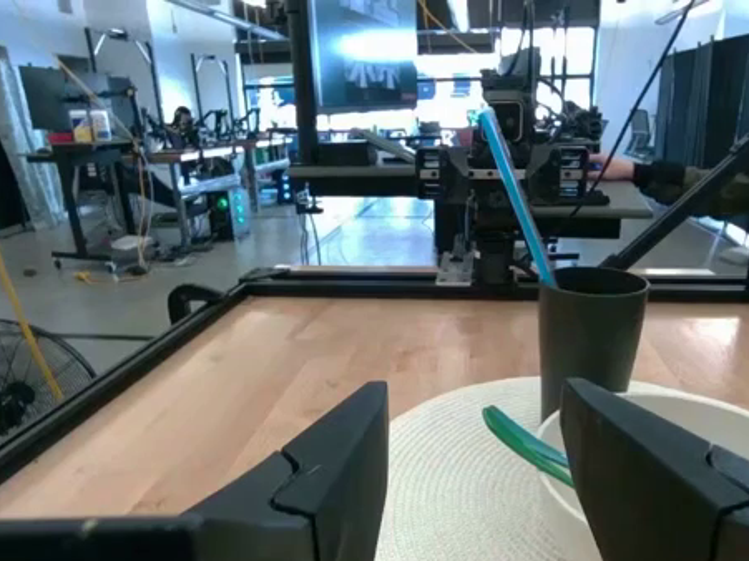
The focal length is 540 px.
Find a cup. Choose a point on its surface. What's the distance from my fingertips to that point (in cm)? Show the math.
Where the fingertips would meet: at (471, 398), depth ≈ 11.0 cm
Cup: at (592, 309), depth ≈ 35.6 cm
Ahead = object depth - fingertip depth = 35.6 - 11.0 = 24.6 cm
Right of the fingertips ≈ 10.3 cm
Down from the fingertips ≈ -1.6 cm
Straight-line distance = sqrt(ahead^2 + right^2 + down^2) = sqrt(24.6^2 + 10.3^2 + (-1.6)^2) = 26.7 cm
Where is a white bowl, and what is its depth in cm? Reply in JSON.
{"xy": [724, 424], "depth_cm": 32.8}
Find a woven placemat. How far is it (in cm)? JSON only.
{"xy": [467, 540], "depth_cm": 32.4}
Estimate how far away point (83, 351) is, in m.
2.721
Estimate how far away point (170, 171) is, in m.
4.447
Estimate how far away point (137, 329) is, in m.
2.962
